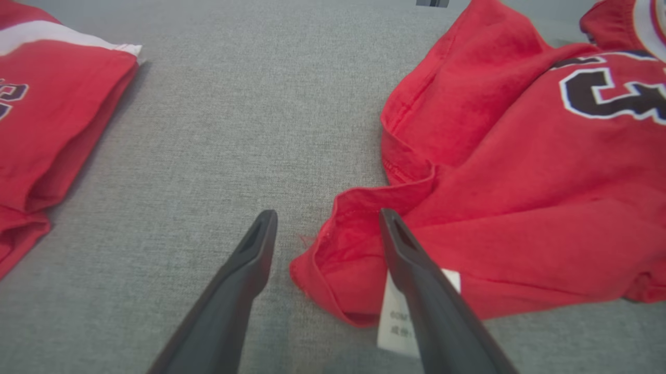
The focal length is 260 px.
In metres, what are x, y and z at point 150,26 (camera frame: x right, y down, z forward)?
(-0.180, -0.167, 0.240)

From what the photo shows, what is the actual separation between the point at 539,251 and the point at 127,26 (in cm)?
37.3

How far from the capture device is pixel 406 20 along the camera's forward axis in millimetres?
263

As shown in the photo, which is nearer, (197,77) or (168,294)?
(168,294)

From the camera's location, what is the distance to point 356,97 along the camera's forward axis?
183 mm

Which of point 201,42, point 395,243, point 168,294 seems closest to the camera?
point 395,243

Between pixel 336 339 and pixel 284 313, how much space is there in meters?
0.026

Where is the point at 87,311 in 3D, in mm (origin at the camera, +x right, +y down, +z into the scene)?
(-114, 54, 111)

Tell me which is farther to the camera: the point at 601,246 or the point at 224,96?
the point at 224,96

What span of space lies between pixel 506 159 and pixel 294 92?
140mm

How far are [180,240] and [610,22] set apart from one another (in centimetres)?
35.8

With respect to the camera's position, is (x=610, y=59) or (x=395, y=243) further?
(x=610, y=59)

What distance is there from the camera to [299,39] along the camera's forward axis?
0.740 ft

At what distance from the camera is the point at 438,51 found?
20.3 centimetres

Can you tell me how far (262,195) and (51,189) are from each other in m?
0.113

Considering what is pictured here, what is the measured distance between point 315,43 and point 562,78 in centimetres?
18.3

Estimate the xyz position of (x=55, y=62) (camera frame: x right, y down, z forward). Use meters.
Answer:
(-0.183, -0.088, 0.154)

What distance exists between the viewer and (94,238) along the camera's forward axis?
0.126 meters

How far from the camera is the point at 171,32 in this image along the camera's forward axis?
0.231m

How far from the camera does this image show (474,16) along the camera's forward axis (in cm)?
20.6

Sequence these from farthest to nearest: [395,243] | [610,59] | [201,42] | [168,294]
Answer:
[201,42]
[610,59]
[168,294]
[395,243]

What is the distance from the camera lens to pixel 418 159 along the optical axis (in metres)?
0.132

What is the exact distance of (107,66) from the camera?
0.164m
